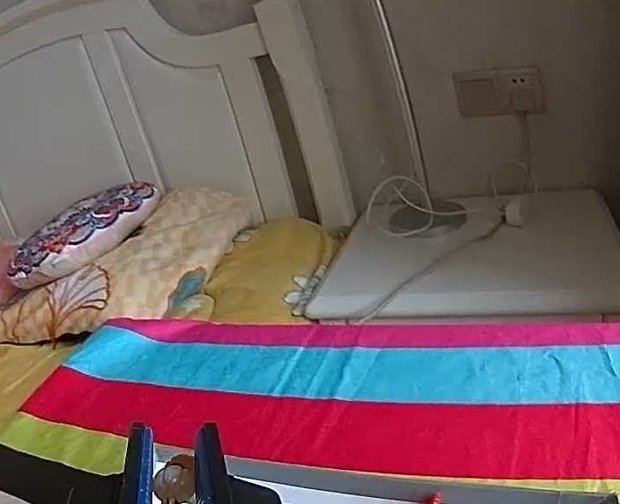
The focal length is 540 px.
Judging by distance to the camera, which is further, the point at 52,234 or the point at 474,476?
the point at 52,234

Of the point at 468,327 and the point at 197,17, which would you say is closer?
the point at 468,327

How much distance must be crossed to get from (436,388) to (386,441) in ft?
0.20

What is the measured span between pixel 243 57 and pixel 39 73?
1.840 feet

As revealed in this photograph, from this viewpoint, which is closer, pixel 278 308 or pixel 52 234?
pixel 278 308

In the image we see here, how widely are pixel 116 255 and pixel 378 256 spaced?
1.586ft

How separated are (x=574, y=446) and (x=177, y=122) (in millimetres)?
1066

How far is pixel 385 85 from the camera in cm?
103.2

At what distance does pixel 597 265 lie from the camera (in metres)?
0.74

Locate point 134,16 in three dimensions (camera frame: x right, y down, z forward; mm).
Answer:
(-355, -530, 1068)

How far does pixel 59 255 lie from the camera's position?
94.1cm

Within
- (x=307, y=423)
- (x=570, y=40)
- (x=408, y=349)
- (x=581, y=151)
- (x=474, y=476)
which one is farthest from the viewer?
(x=581, y=151)

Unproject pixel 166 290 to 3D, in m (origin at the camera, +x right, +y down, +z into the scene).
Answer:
(-0.251, 0.066, 0.926)

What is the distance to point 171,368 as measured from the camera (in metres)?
0.47

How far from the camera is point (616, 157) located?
0.94 m

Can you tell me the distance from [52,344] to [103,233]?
0.792 ft

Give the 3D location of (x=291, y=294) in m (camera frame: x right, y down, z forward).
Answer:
(-0.031, 0.070, 0.903)

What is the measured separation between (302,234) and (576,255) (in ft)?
1.77

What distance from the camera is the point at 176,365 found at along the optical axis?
479 mm

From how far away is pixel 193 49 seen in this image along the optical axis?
107.3cm

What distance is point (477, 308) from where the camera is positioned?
0.73 meters

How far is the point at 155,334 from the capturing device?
1.735ft

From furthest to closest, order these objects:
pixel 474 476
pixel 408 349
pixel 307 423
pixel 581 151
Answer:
1. pixel 581 151
2. pixel 408 349
3. pixel 307 423
4. pixel 474 476
